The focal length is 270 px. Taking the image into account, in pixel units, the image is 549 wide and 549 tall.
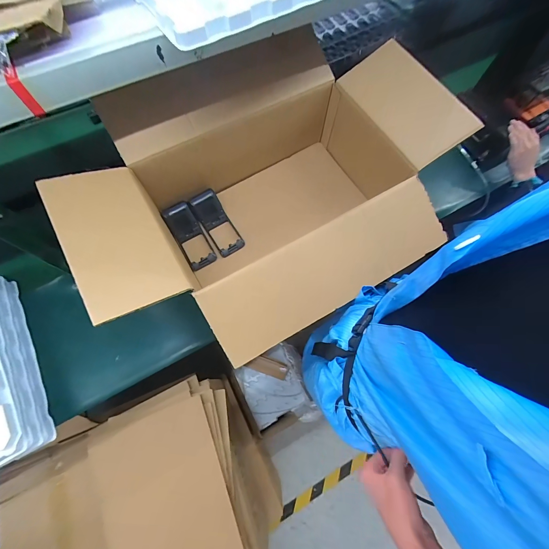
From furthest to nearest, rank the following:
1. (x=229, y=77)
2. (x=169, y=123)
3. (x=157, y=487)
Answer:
(x=157, y=487)
(x=169, y=123)
(x=229, y=77)

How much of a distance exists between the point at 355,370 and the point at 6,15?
2.355 ft

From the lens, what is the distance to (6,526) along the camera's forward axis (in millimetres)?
727

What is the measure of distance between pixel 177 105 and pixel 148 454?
33.57 inches

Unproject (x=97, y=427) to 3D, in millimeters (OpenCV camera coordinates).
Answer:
(-505, 437, 782)

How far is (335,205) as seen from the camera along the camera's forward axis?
82.2 cm

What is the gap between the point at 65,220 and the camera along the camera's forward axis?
0.472 m

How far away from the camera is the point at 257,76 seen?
56.5 cm

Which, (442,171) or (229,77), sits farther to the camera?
(442,171)

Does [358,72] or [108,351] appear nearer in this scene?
[358,72]

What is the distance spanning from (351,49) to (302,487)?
1.805m

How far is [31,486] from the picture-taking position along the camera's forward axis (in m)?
0.771

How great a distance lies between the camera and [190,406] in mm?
784

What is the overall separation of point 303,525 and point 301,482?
151mm

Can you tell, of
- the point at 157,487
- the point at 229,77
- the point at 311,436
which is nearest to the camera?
the point at 229,77

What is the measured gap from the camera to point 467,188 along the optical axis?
88.0cm

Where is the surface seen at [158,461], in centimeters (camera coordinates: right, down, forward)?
(-30.9, 49.8, 73.0)

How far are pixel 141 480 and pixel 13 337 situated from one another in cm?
47.9

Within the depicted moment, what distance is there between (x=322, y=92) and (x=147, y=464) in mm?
1034

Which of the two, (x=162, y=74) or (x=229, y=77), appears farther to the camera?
(x=229, y=77)

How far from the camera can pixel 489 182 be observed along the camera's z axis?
0.906m

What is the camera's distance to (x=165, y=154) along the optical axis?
2.005ft

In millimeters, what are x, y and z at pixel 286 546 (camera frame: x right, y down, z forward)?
(48, 1129, 1140)
